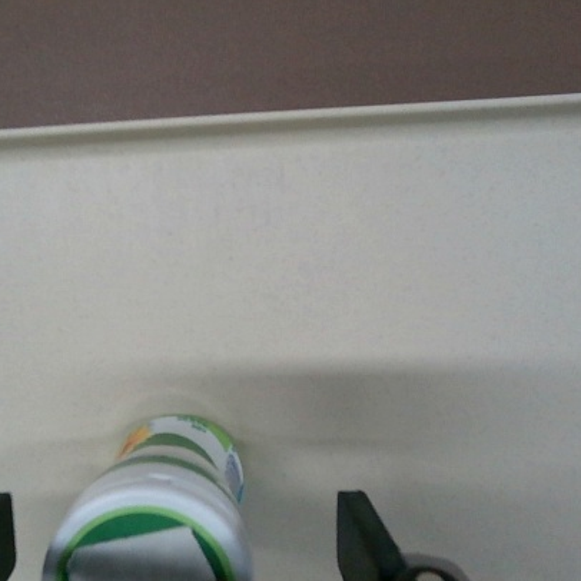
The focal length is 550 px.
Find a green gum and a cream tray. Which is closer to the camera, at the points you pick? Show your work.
Green gum: pixel (150, 561), depth: about 12.8 cm
Cream tray: pixel (321, 249), depth: about 21.6 cm
Comparison: 12.8 < 21.6
Closer to the camera: green gum
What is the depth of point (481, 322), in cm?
21.5
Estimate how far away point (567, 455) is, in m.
0.216
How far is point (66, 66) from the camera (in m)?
0.219
